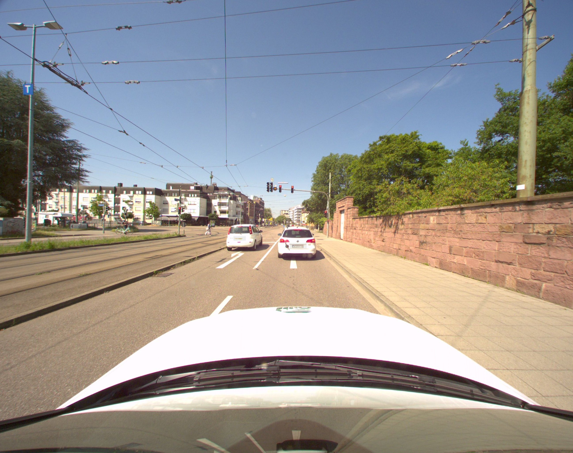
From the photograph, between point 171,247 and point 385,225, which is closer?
point 385,225

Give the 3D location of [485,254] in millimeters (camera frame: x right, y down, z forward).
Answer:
(4717, 690, 5189)

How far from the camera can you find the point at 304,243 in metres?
9.00

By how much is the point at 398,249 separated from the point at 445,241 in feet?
9.46

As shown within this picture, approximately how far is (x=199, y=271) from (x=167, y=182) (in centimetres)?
8489

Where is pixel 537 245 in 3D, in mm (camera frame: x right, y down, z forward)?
(4737, 393, 4120)

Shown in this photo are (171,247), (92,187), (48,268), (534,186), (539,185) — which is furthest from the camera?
(92,187)

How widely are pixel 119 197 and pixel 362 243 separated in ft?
282

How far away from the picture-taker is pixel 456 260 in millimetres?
6114

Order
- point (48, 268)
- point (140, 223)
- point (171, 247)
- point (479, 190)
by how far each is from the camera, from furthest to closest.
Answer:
point (140, 223) > point (171, 247) > point (479, 190) > point (48, 268)

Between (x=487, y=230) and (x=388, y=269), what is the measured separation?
2599 millimetres

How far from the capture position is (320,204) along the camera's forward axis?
36457 millimetres

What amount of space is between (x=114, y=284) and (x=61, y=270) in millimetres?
3004

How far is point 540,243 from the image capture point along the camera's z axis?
405 centimetres

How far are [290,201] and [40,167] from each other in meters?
52.0

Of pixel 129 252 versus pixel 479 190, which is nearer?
pixel 479 190

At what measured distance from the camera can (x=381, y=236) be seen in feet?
36.8

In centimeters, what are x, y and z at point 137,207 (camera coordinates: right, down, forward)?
(-5112, -579, 7178)

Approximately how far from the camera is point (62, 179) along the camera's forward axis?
30.2 metres

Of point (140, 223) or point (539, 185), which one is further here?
point (140, 223)

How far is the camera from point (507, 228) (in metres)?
4.67

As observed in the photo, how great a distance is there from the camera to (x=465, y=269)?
5807mm

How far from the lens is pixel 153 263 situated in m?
7.92
